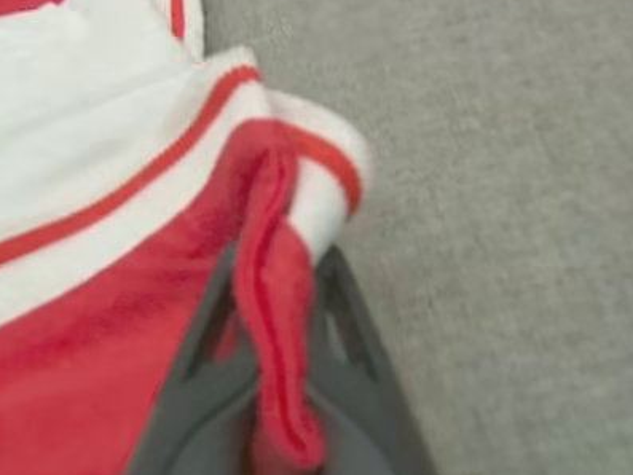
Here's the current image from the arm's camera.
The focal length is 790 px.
* **distance from camera to point 424,332 (centimeters):** 13
* **distant one of point 273,48, point 3,158:** point 273,48
* **point 19,110 vs point 625,177 closest:** point 625,177
* **lens-to-point 125,2 distance (centimeters):** 18
* **lens-to-point 48,105 distance (centimeters):** 17
* **point 19,110 to point 625,177 straight line (centimeters):** 12
